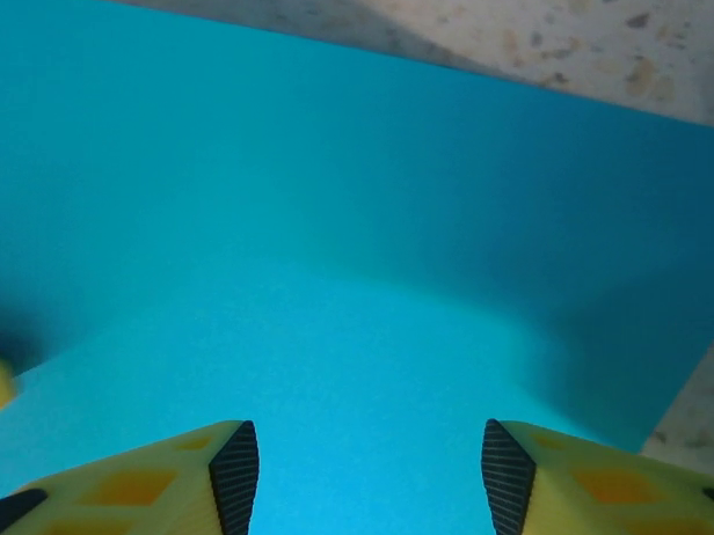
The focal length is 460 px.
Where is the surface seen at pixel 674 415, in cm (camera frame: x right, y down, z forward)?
(5.9, 2.8, 8.3)

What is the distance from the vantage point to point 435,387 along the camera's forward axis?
106 millimetres

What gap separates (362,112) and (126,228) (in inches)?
2.69

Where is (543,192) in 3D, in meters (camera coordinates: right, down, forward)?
(0.035, -0.014, 0.084)

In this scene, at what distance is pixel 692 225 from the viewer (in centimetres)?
7.4

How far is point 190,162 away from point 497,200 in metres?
0.072

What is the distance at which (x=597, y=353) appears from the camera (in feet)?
0.286

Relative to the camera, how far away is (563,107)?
81mm

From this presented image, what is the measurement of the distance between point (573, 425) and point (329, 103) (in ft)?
0.283

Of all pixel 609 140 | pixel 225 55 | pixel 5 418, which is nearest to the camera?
pixel 609 140

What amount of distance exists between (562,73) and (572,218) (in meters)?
0.026

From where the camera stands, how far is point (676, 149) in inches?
2.85

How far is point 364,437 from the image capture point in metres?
0.117

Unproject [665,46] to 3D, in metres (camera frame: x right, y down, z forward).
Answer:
(0.049, -0.035, 0.071)

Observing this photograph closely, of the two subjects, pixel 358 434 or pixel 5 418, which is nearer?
pixel 358 434

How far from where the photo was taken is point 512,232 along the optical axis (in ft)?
0.293

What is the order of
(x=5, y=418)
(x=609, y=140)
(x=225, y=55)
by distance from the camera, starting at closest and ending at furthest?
(x=609, y=140) < (x=225, y=55) < (x=5, y=418)

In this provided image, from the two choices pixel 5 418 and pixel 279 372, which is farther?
pixel 5 418

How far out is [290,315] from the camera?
0.374 feet

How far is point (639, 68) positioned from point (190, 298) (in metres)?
0.109

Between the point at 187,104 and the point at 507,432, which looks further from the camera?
the point at 187,104

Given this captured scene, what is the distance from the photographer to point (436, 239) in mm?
97
